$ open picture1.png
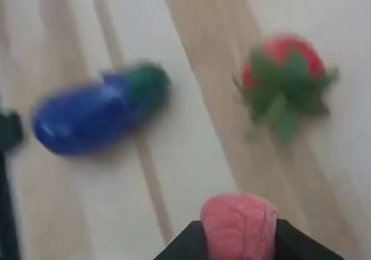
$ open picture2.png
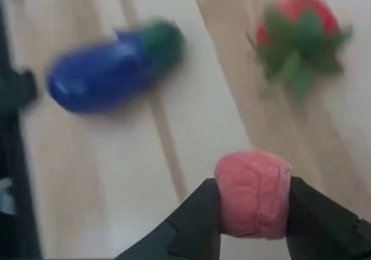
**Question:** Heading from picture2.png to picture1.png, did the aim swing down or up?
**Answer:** up

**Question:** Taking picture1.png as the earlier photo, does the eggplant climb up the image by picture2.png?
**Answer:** yes

